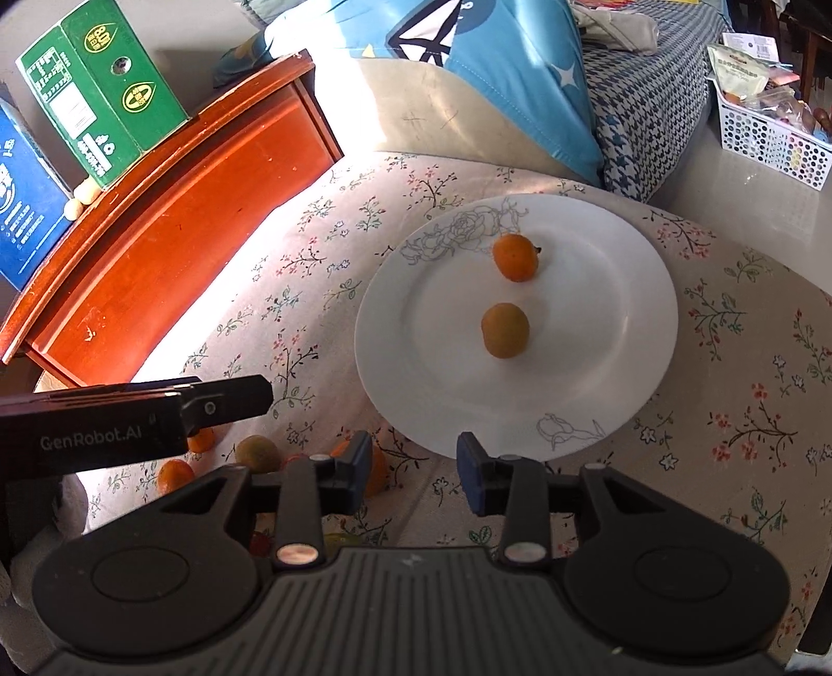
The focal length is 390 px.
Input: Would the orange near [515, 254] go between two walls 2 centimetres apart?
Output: No
